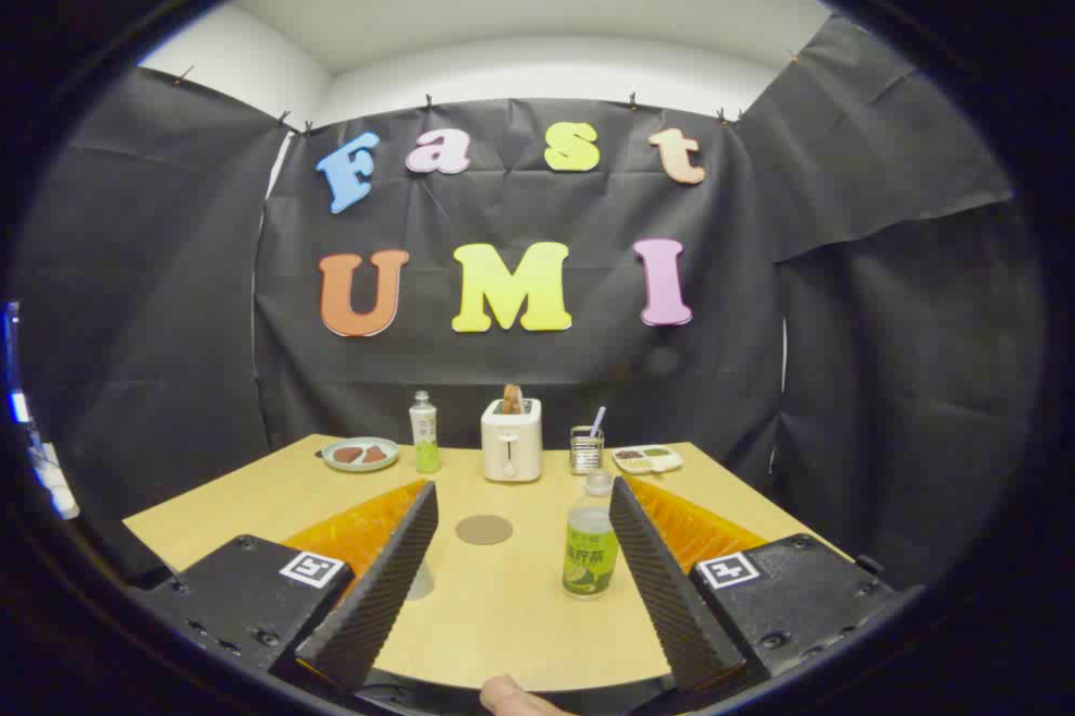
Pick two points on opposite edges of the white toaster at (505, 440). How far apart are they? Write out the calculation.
Actual size ≈ 12.7 cm
Edge pixels: (481, 440), (541, 440)
Size in the image = 541 - 481 = 60 px
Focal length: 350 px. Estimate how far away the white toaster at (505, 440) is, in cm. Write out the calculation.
Depth = focal length × actual size / size in the image = 350 × 12.7 / 60 = 74.1 cm
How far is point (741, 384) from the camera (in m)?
0.960
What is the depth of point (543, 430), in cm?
99.4
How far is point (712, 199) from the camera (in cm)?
97.4
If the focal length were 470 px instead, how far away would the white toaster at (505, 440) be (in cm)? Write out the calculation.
Depth = focal length × actual size / size in the image = 470 × 12.7 / 60 = 99.5 cm
